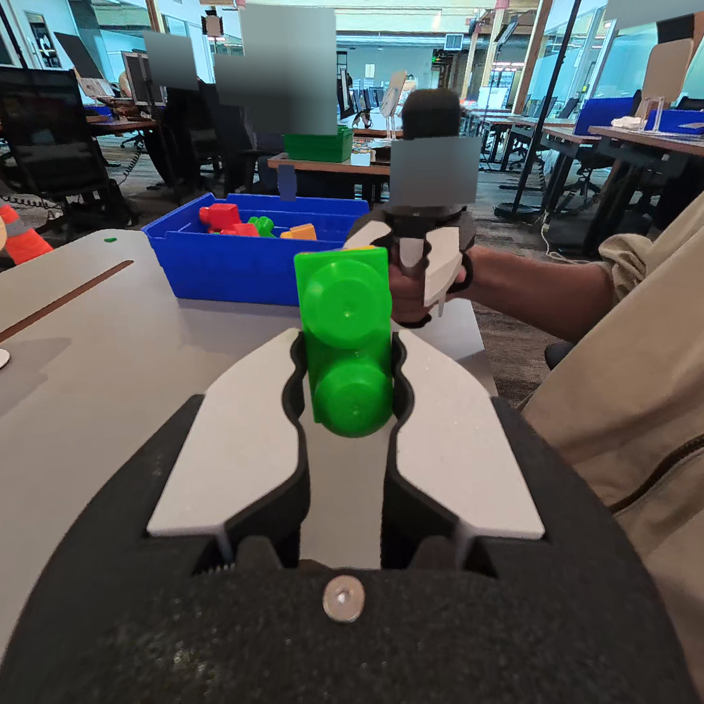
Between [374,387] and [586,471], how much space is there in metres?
0.307

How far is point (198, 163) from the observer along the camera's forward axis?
357.8cm

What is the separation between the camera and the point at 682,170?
62.14 inches

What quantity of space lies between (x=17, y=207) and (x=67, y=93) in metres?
1.796

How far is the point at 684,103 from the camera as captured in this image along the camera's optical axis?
9.241ft

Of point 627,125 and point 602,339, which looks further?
point 627,125

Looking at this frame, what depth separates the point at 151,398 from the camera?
343mm

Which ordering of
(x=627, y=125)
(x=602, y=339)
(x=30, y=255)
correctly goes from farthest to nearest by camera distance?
(x=627, y=125), (x=30, y=255), (x=602, y=339)

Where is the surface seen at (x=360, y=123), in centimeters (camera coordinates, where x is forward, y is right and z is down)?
(264.6, 6.3, -172.1)

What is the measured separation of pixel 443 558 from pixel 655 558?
10.38 inches

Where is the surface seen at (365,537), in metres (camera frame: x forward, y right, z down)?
(0.240, 0.010, 0.131)

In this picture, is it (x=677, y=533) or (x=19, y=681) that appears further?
(x=677, y=533)

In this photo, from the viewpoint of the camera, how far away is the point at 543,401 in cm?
35.0

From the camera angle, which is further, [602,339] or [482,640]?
[602,339]

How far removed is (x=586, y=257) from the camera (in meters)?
2.686

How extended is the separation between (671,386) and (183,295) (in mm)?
553

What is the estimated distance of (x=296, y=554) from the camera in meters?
0.229

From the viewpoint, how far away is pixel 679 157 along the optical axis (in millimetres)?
1604

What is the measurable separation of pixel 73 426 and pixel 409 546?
1.022 ft

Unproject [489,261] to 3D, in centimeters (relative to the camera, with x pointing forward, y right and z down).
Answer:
(39.5, 15.6, -10.2)

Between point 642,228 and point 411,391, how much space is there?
134.20 inches

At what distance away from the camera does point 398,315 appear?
35.4 cm

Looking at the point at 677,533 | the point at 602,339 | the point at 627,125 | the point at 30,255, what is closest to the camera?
the point at 677,533
